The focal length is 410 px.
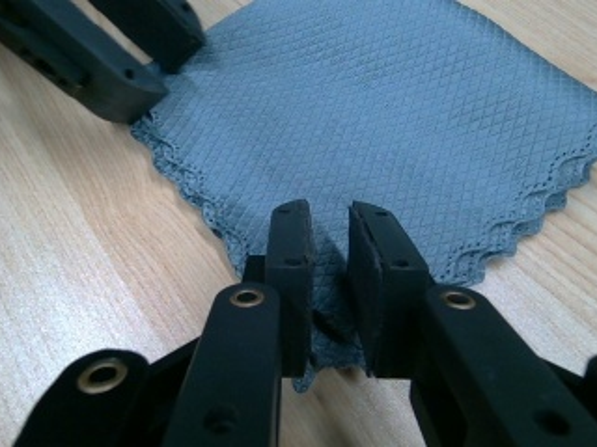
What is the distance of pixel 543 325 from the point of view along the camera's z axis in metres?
0.110

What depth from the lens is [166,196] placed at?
124 millimetres

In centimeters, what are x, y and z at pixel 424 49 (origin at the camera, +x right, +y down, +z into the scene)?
(4.2, -5.8, 13.5)

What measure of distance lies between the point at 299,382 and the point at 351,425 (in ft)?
0.053

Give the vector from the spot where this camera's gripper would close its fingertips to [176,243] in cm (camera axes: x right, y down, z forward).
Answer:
(-4.4, -0.3, 0.6)

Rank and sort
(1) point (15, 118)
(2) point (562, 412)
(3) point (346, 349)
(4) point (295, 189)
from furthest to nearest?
(1) point (15, 118) > (4) point (295, 189) > (3) point (346, 349) > (2) point (562, 412)

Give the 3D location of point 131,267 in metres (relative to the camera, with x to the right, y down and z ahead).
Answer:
(-0.047, 0.012, 0.114)

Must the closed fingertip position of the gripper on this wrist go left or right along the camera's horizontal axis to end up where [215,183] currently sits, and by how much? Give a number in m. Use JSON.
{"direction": "left", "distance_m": 0.031}

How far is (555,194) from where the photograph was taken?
115mm

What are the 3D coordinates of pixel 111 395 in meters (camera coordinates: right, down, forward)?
(-0.025, 0.023, 0.052)

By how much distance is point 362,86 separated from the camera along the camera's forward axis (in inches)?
5.32

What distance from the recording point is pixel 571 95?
0.409ft

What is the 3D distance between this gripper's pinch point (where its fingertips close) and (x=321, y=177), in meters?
0.022

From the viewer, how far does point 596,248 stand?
120 mm

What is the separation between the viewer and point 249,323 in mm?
62

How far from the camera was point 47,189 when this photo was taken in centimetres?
12.5

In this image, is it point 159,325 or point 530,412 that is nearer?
point 530,412

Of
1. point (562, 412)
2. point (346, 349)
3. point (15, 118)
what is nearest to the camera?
point (562, 412)

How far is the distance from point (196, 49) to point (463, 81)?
0.286 ft

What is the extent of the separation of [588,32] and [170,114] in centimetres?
16.9

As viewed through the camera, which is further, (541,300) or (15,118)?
(15,118)

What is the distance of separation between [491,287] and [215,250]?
0.075 m

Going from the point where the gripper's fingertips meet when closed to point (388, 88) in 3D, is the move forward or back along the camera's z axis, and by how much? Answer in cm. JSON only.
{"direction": "forward", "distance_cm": 2.1}

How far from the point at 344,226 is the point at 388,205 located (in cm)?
1.4

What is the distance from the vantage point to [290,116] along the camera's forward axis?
0.421ft

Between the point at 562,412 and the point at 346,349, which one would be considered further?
the point at 346,349

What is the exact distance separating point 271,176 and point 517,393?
0.082 metres
